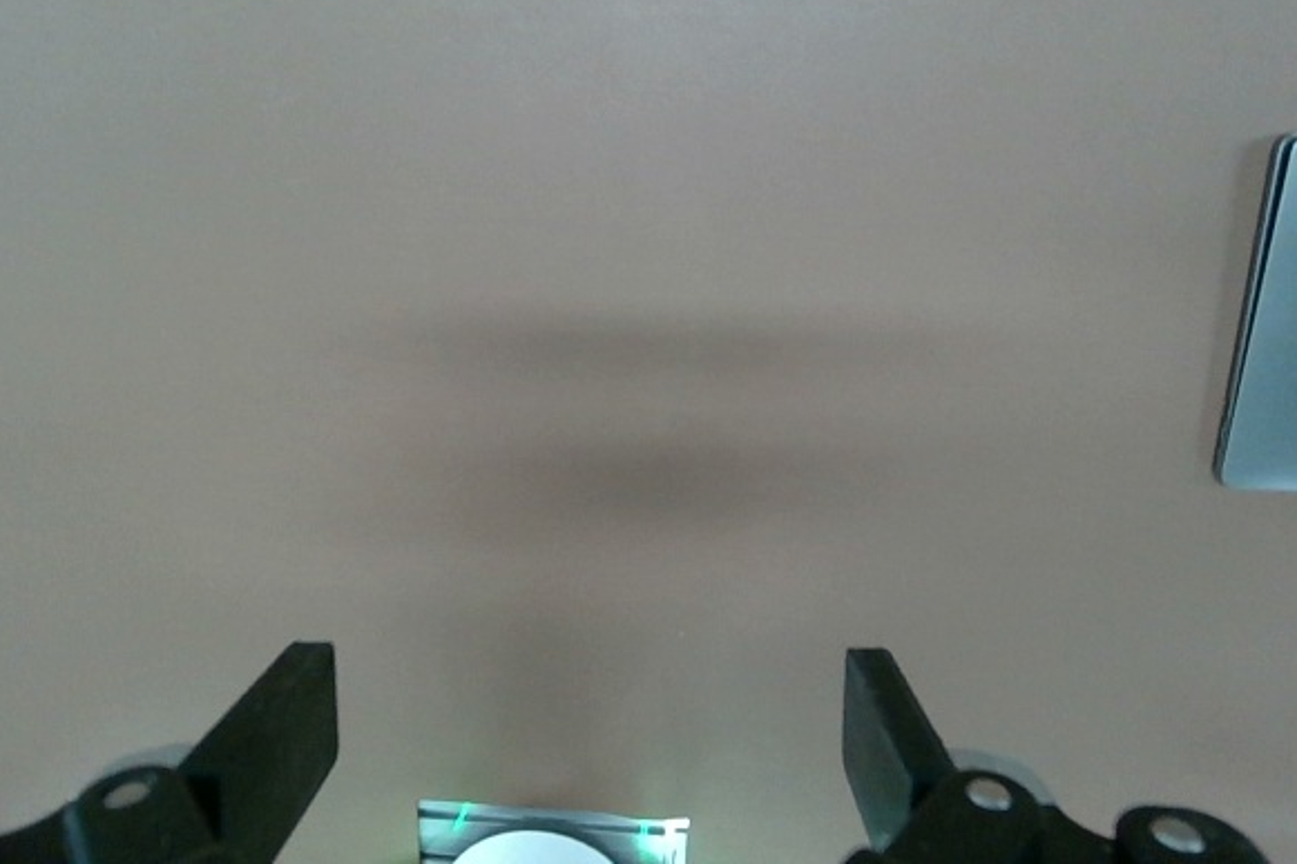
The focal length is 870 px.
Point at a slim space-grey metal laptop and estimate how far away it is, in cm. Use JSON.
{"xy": [1289, 313], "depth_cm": 49.4}
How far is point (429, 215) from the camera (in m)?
0.51
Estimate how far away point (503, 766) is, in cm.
60.4
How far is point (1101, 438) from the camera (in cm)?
52.2
